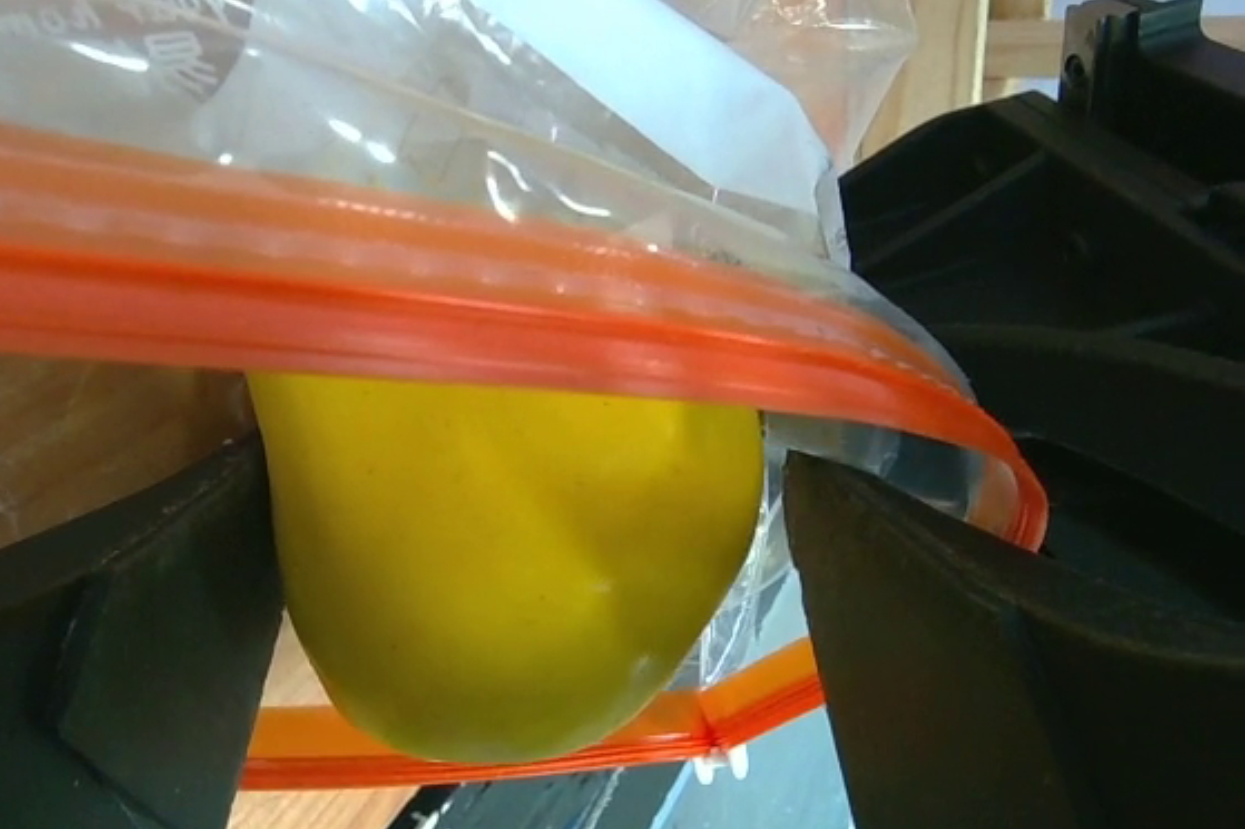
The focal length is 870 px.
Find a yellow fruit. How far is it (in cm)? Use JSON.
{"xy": [511, 562], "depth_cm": 10.8}
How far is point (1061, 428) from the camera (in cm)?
11.2
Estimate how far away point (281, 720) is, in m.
0.15
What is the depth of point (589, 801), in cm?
27.3
